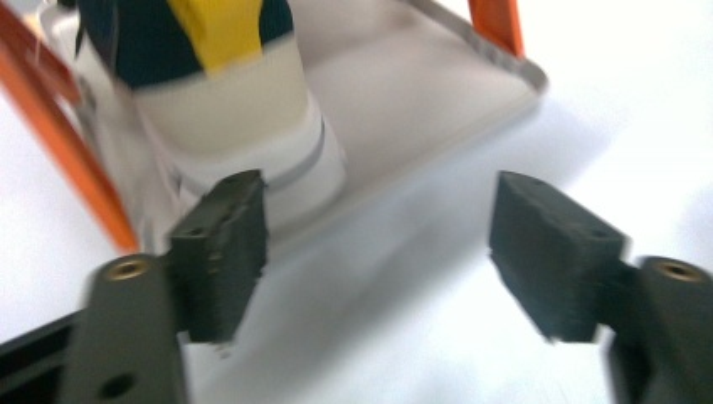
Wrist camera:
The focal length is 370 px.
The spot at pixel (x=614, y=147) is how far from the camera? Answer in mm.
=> 201 millimeters.
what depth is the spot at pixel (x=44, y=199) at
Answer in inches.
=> 7.1 inches.
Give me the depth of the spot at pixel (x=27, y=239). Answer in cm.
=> 16.8 centimeters.
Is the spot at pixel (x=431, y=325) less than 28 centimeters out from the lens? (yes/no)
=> Yes.
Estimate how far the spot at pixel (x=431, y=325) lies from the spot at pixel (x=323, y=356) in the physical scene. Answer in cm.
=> 4.4 centimeters.
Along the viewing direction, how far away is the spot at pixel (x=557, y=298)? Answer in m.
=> 0.077 meters.
